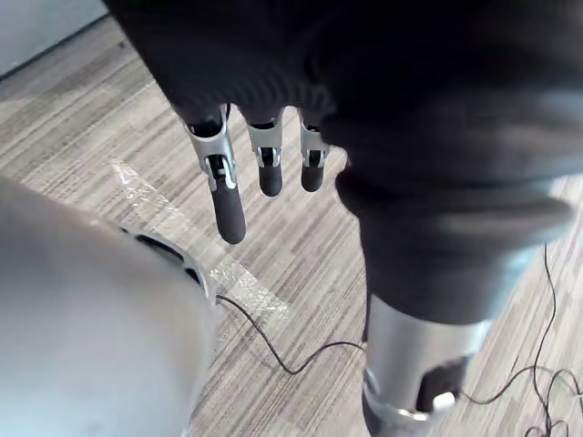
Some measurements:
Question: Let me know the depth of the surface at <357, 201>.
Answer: Approximately 0.072 metres.

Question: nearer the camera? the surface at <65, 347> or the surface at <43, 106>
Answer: Looks like the surface at <65, 347>.

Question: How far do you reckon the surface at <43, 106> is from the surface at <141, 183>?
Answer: It comes to 0.232 metres.

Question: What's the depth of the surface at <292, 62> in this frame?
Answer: Depth: 0.072 metres.

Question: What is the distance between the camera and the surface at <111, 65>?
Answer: 0.596 metres, roughly.

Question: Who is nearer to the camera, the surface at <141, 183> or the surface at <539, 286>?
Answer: The surface at <141, 183>.

